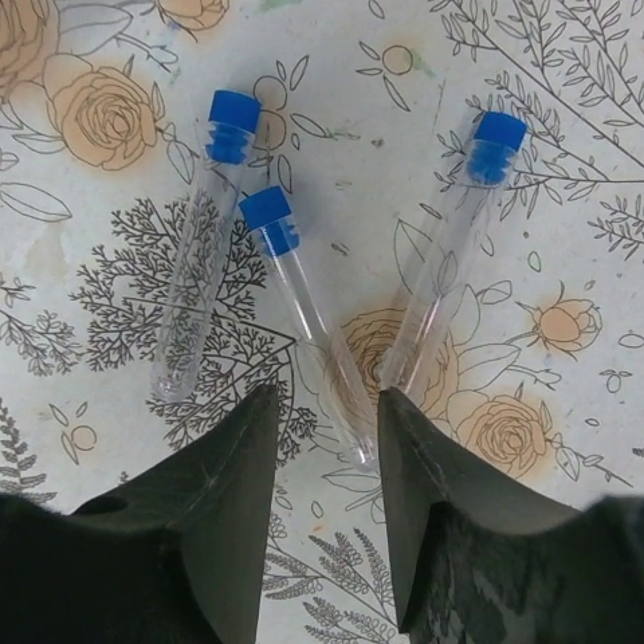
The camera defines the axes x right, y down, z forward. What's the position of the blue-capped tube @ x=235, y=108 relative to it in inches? (-1.0, -2.2, 5.9)
